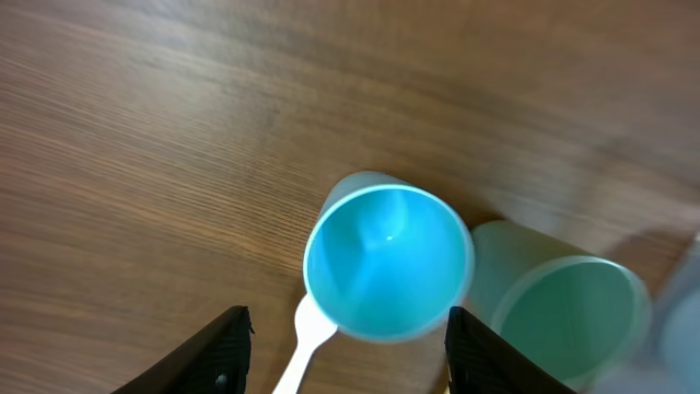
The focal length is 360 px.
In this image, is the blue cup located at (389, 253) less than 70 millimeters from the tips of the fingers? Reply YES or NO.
NO
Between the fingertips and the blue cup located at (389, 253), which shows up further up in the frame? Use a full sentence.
In the frame, the blue cup located at (389, 253) appears further up.
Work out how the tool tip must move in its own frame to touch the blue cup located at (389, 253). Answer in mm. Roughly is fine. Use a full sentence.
The TCP reaches the blue cup located at (389, 253) after a tool-frame translation of 27 millimeters to the right, 67 millimeters down and 128 millimeters forward.
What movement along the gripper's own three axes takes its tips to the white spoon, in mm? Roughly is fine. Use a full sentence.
The TCP reaches the white spoon after a tool-frame translation of 23 millimeters to the left, 124 millimeters down and 117 millimeters forward.
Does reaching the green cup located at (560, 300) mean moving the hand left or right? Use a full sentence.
Relative to the gripper, the green cup located at (560, 300) is on the right.
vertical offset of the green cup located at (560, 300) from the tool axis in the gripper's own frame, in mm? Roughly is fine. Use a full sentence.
The up/down offset of the green cup located at (560, 300) from the tool axis, in the gripper's own frame, is 83 millimeters down.
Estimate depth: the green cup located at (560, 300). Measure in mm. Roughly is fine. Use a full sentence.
The distance from the camera to the green cup located at (560, 300) is 222 millimeters.
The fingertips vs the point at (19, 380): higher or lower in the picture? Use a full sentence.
In the picture, the fingertips appear higher than the point at (19, 380).
